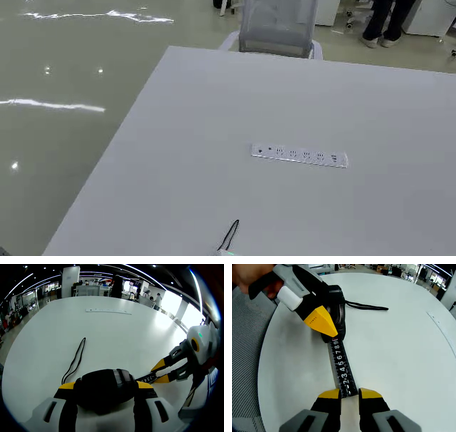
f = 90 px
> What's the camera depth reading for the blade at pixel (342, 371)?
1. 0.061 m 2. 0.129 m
2
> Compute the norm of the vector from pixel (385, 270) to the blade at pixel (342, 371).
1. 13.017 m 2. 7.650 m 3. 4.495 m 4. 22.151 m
3
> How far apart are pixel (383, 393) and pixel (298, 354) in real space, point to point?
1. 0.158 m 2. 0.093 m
1
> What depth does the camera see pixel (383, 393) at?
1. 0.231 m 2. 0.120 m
2
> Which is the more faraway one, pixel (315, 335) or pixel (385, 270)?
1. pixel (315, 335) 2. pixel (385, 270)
2
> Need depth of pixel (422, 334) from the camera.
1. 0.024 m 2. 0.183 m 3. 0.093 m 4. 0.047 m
2
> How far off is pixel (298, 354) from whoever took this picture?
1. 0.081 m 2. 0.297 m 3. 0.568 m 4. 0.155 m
4
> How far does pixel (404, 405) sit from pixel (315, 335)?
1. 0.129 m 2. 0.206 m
2
